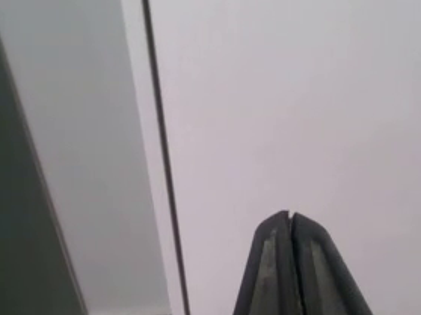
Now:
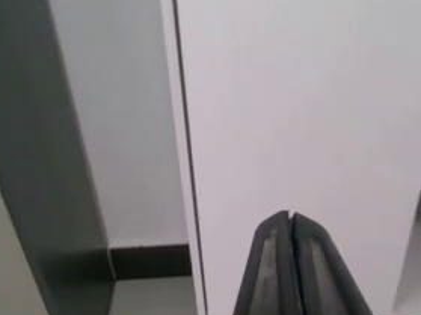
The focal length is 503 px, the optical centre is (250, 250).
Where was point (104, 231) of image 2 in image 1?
[83, 303]
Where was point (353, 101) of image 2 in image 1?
[414, 207]
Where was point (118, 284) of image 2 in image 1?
out of view
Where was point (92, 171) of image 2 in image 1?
[66, 238]
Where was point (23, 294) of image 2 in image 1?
out of view
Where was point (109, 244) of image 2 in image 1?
out of view
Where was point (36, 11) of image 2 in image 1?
out of view
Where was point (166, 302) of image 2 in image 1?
out of view
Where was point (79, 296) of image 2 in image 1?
out of view
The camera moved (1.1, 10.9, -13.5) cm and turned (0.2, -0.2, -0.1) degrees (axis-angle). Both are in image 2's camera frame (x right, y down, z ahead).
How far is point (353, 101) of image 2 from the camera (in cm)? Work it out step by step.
In image 1: (414, 207)
Lens distortion: small
Without the rotation = (414, 207) rotated by (-0.2, 0.2, 0.1) degrees = (416, 209)
Shift in y = 209 - 101 = 108 px
Pixels from centre = 209 - 250 = -41 px
Depth = (focal length * move down - pixels from centre * move ahead) / shift = (503 * 10.9 - (-41) * (-13.5)) / 108 = (5482.7 - 553.5) / 108 = 4929.2 / 108 = 45.6 cm
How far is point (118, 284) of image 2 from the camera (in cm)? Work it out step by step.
In image 1: out of view, so can't triangulate
Depth ≈ 89.5 cm
